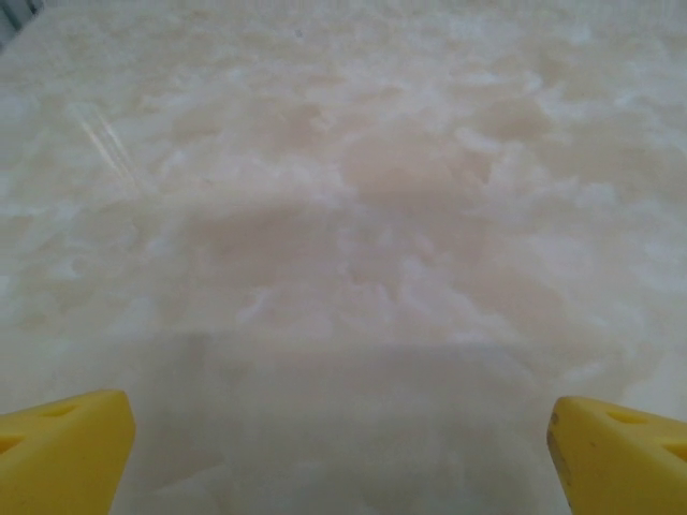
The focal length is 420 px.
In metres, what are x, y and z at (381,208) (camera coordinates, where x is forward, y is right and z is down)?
(0.190, 0.020, -0.024)

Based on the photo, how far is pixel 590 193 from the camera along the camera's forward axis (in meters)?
0.18

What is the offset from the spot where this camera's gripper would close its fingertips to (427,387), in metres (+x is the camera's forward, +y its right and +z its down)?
(0.047, 0.030, 0.008)

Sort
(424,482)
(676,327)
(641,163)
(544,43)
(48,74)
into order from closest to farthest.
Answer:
(424,482)
(676,327)
(641,163)
(544,43)
(48,74)

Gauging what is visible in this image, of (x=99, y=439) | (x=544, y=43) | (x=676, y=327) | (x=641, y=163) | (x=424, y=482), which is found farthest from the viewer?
(x=544, y=43)

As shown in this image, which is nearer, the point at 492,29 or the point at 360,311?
the point at 360,311

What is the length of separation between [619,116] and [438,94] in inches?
3.63

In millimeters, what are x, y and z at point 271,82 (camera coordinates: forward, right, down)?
(262, -41, -111)

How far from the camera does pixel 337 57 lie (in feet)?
0.89

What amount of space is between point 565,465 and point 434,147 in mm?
158

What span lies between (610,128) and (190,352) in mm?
221

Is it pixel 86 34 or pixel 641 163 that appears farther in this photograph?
pixel 86 34

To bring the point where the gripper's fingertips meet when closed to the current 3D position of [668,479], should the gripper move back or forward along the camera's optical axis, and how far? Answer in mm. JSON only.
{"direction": "back", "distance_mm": 32}

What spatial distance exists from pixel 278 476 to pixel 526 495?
0.07 m

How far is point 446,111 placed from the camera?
0.23 metres

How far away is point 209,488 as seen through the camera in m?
0.13

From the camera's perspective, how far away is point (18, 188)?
224mm

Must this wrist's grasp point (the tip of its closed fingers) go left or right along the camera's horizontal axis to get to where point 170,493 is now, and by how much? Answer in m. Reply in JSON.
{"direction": "left", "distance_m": 0.052}

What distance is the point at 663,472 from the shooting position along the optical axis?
0.06 m

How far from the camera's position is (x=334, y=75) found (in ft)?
0.85

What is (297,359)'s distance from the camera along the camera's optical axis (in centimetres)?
15.1

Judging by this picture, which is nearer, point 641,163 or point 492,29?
point 641,163

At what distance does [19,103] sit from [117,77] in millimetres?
65

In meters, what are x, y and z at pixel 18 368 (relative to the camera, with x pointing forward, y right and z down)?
(0.159, -0.121, 0.041)

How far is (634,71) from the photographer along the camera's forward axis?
0.23 metres

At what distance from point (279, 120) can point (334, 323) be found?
0.13 meters

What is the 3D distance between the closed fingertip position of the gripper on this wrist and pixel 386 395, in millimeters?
51
